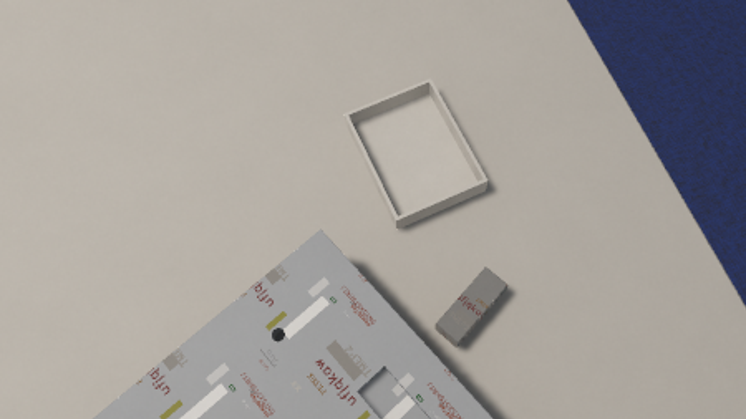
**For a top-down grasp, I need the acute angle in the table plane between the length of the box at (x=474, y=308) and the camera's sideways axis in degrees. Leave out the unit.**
47

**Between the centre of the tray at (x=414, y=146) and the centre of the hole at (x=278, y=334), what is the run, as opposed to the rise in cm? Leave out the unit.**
18.6

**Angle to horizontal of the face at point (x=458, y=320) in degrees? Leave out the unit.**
0

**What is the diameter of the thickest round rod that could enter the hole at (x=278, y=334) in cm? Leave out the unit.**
0.9

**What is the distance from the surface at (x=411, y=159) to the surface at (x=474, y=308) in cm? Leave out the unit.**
13.9

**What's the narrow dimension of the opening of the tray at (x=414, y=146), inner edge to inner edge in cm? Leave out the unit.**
7.5

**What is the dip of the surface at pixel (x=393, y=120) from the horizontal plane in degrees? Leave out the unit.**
1

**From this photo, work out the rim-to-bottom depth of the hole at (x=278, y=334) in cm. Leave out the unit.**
1.4

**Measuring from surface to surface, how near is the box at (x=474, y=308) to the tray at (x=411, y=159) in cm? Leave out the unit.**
6.1

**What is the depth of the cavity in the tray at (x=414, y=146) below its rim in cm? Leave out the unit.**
1.9

